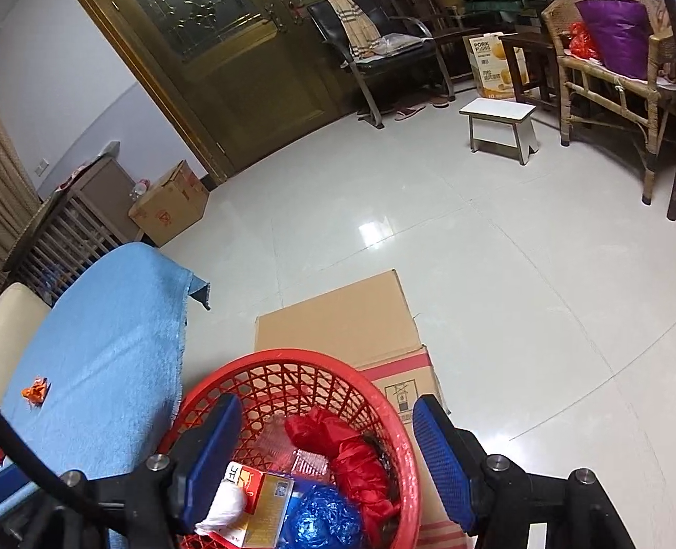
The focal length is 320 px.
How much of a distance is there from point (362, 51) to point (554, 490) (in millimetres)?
2310

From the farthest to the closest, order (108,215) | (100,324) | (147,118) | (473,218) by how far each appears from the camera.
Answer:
1. (147,118)
2. (108,215)
3. (473,218)
4. (100,324)

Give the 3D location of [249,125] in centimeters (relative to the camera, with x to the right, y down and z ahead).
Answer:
(-67.6, -118.7, 228.6)

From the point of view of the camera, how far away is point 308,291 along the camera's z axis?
3.891 ft

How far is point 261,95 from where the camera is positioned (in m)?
2.152

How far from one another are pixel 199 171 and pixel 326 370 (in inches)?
101.71

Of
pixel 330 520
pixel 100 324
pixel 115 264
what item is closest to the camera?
pixel 330 520

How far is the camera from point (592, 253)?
774 mm

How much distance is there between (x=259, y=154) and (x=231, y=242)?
43.06 inches

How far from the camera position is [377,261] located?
1138 mm

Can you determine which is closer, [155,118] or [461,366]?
[461,366]

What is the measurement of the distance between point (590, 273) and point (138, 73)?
9.275 ft

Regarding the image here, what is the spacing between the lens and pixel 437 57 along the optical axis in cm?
163.1

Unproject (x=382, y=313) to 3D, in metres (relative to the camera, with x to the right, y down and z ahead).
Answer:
(0.057, 0.050, 0.411)

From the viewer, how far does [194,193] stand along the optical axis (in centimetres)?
222.4

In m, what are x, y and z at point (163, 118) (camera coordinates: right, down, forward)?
(-1.300, -1.241, 2.017)

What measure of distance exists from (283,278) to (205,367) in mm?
475

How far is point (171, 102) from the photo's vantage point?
1965 mm

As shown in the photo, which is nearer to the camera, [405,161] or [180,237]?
[405,161]

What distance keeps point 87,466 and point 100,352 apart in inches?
6.34

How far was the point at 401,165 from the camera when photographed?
1.511 meters

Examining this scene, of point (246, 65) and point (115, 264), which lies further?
point (246, 65)

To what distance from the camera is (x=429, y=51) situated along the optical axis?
1.523 meters
